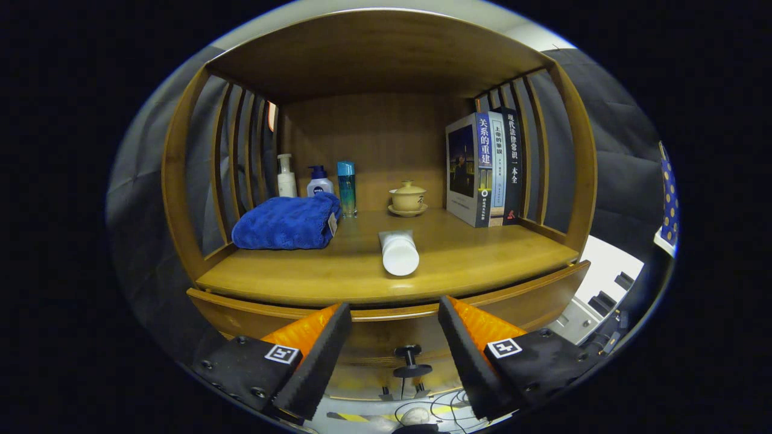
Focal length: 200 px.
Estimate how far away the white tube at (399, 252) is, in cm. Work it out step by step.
Real span ~ 3.8 cm
Opposite edges: (381, 255), (417, 250)
Span in pixels = sqrt((417 - 381)**2 + (255 - 250)**2) = 36 px
Distance from the camera = focal length * real span / span in pixels = 200 * 3.8 / 36 = 21.1 cm
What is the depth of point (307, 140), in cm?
43.1
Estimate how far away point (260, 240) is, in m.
0.261
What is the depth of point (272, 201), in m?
0.349
